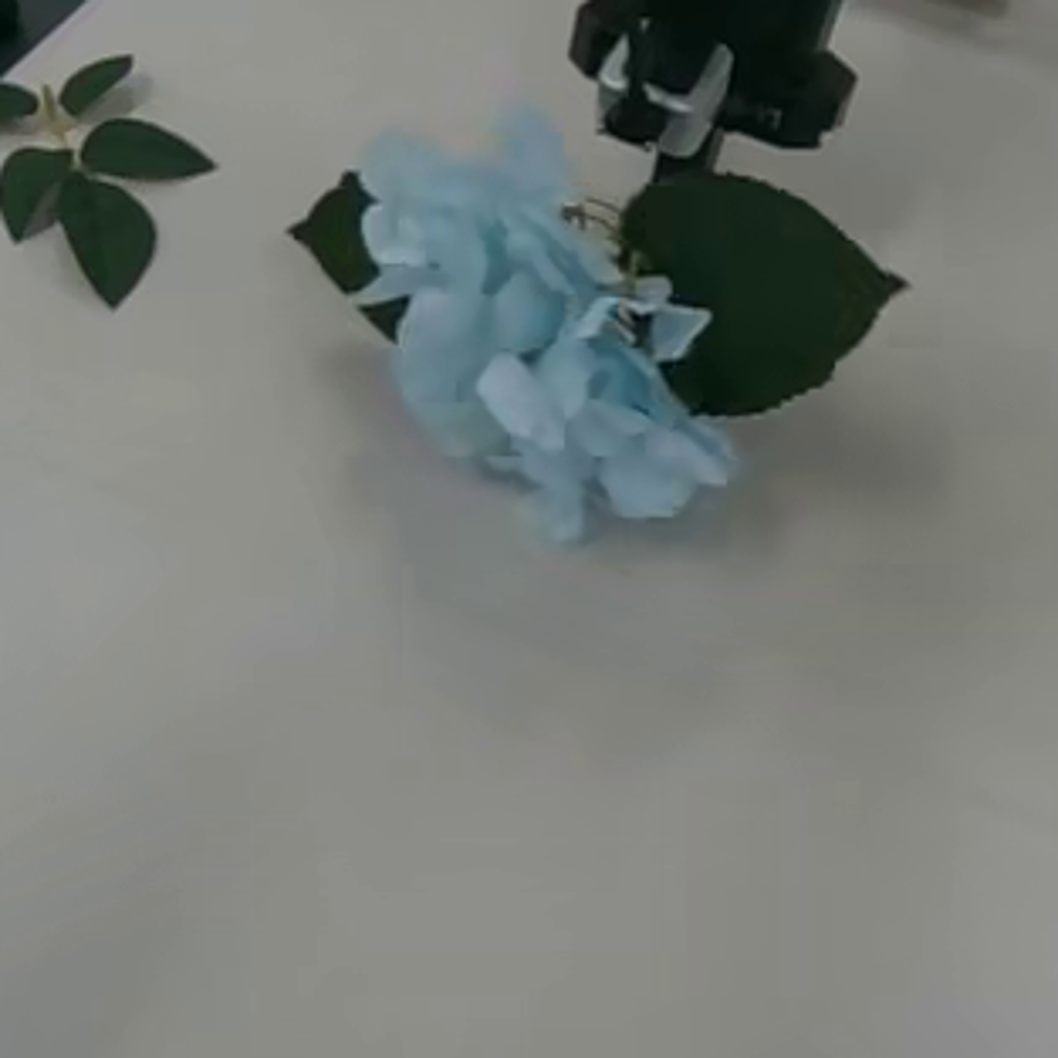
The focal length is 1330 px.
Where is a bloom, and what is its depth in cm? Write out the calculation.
Location: (505, 336)
Endpoints: (379, 147), (680, 508)
Span in pixels = √((680 − 379)² + (508 − 147)²) = 470 px
Physical span ≈ 16.4 cm
Depth = focal length × physical span ÷ span in pixels = 1330 × 16.4 ÷ 470 = 46.4 cm
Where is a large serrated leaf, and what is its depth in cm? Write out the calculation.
Location: (782, 299)
Endpoints: (631, 209), (830, 371)
Span in pixels = √((830 − 631)² + (371 − 209)²) = 257 px
Physical span ≈ 8.7 cm
Depth = focal length × physical span ÷ span in pixels = 1330 × 8.7 ÷ 257 = 45.0 cm
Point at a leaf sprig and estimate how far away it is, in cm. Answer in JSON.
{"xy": [106, 231], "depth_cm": 56.5}
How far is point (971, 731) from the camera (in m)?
0.47
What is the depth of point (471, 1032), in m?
0.39
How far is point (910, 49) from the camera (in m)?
0.72
